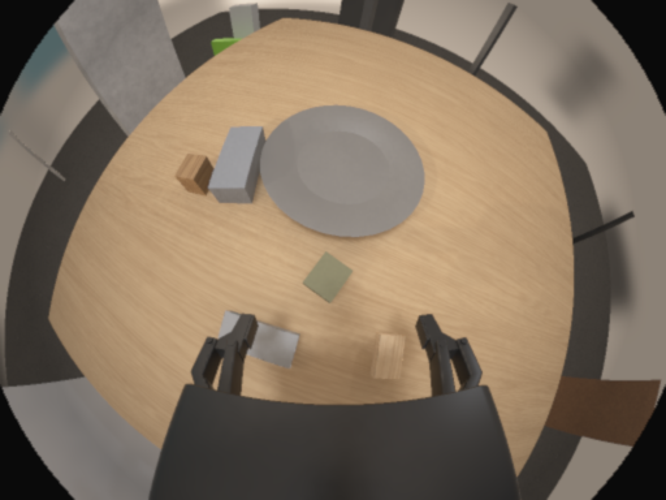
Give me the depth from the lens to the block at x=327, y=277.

22.1 centimeters.

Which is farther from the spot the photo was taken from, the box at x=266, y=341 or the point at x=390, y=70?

Looks like the point at x=390, y=70.

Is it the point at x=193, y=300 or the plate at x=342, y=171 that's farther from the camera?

It's the plate at x=342, y=171.

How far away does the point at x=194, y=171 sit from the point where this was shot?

The point at x=194, y=171 sits about 21.4 centimeters away.

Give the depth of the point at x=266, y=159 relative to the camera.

The point at x=266, y=159 sits about 25.3 centimeters away.

